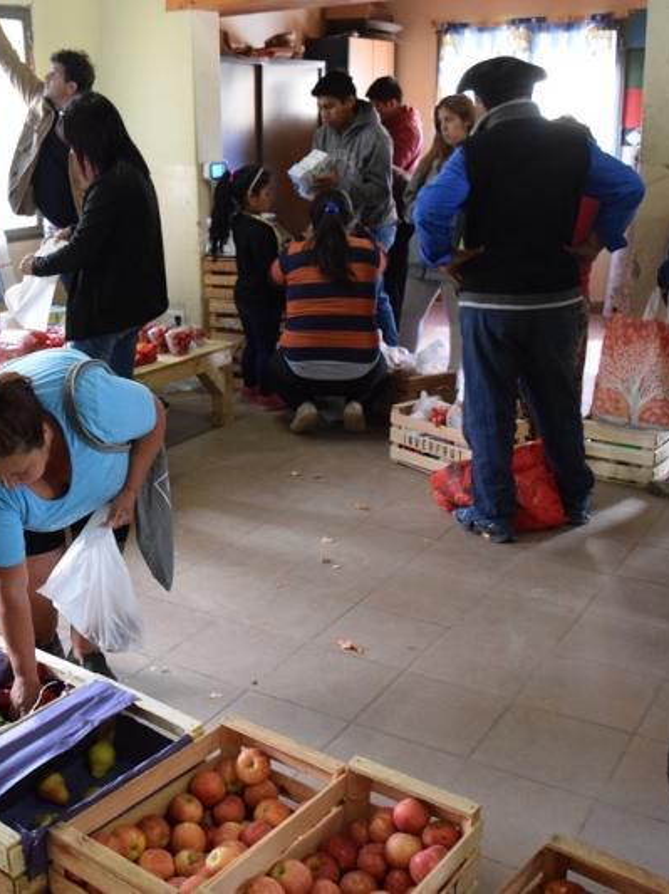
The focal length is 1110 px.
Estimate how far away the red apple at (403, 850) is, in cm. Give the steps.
Edge pixels: (384, 847), (422, 847)
True size ≈ 6.9 cm
Size in pixels = 422 - 384 = 38 px
Distance from the camera = focal length · true size / size in pixels = 1110 · 6.9 / 38 = 201.6 cm
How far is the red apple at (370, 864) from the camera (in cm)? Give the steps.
Edge pixels: (376, 842), (376, 885)
True size ≈ 7.9 cm
Size in pixels = 885 - 842 = 43 px
Distance from the camera = focal length · true size / size in pixels = 1110 · 7.9 / 43 = 203.9 cm
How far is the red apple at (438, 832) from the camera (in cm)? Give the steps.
Edge pixels: (421, 834), (461, 834)
True size ≈ 7.3 cm
Size in pixels = 461 - 421 = 40 px
Distance from the camera = focal length · true size / size in pixels = 1110 · 7.3 / 40 = 202.6 cm
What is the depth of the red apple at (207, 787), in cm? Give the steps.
Edge pixels: (196, 773), (222, 799)
True size ≈ 7.4 cm
Size in pixels = √((222 - 196)² + (799 - 773)²) = 37 px
Distance from the camera = focal length · true size / size in pixels = 1110 · 7.4 / 37 = 222.0 cm
